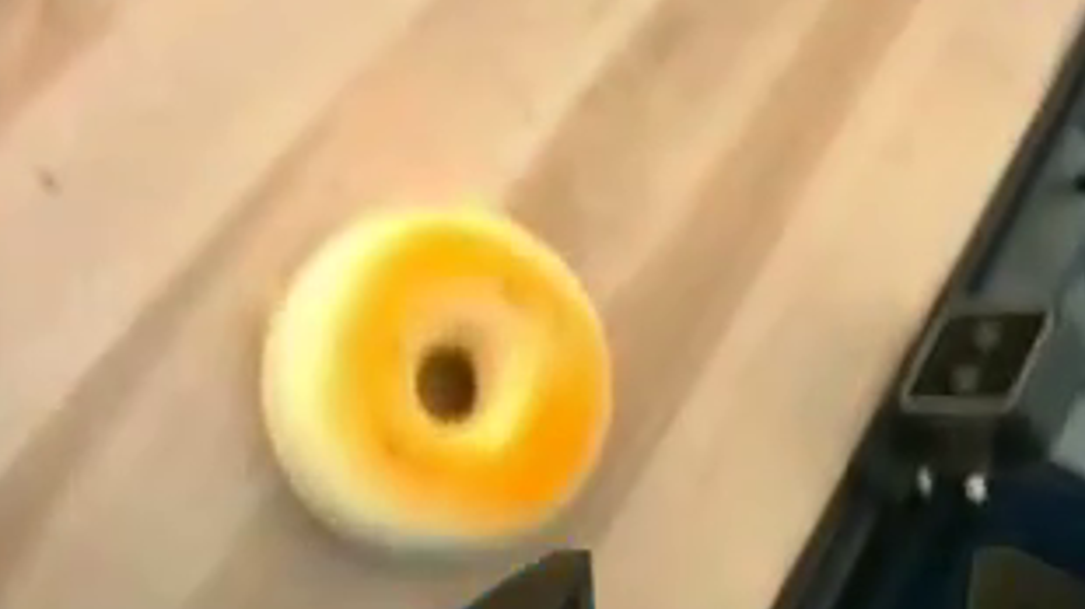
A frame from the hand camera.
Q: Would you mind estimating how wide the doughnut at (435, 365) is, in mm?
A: 80
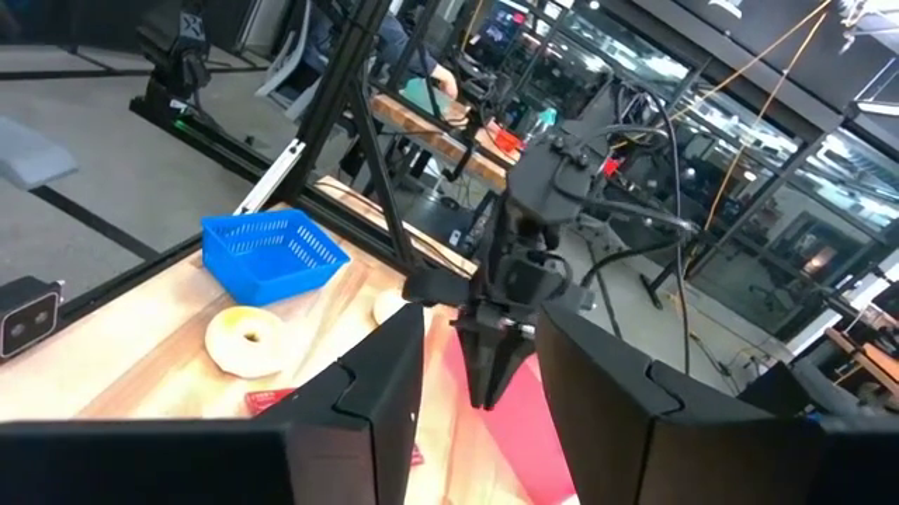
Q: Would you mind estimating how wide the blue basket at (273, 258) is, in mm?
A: 165
